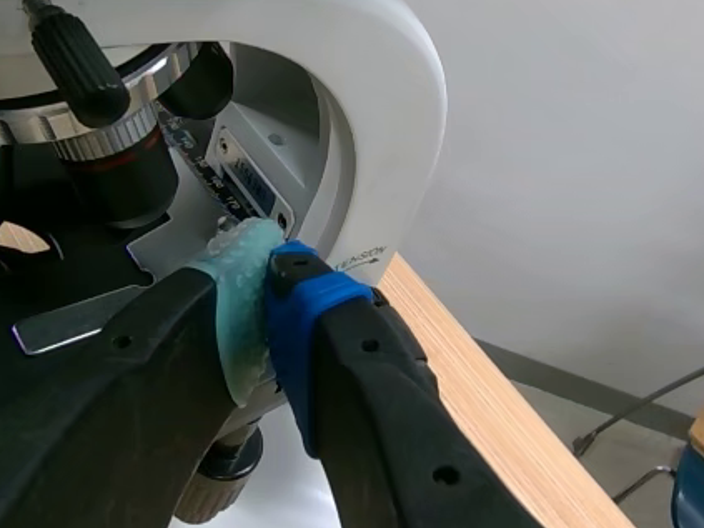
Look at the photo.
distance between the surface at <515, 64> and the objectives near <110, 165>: 89.1 cm.
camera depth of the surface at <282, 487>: 28.8 cm.
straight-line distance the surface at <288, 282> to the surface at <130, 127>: 7.4 cm.
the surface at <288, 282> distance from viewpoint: 11.2 cm.
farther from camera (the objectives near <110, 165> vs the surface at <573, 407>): The surface at <573, 407>.
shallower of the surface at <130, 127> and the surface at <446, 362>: The surface at <130, 127>.
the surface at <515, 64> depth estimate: 95.9 cm.
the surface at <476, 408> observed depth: 43.9 cm.
